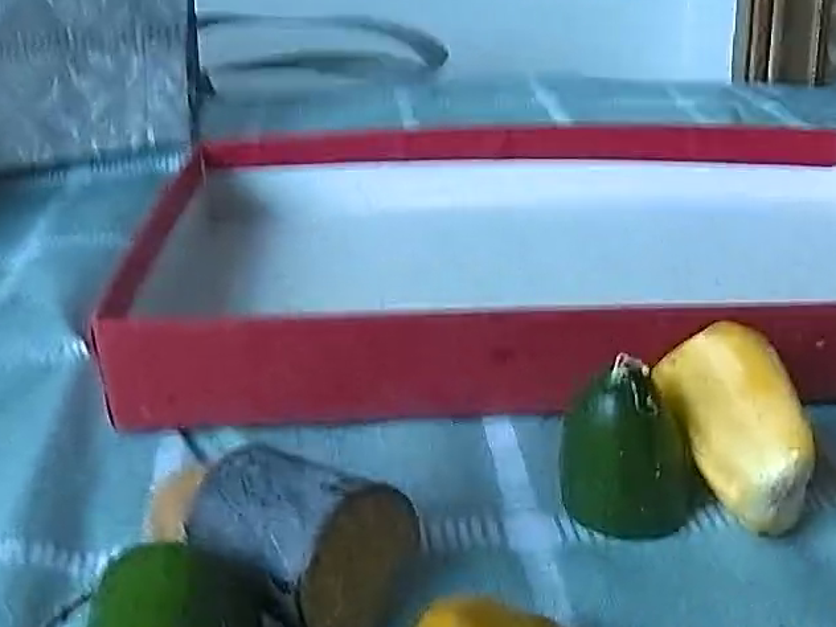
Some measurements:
Prompt: If you covered the half of the photo that does show the yellow fruit at pixel (722, 381), which half would stay visible, left or right?
Response: Left.

Prompt: Would a gripper starting at the left edge of the image have less or more risk of hitting the dark green fruit at pixel (627, 476) than one at the right edge?
Response: Less.

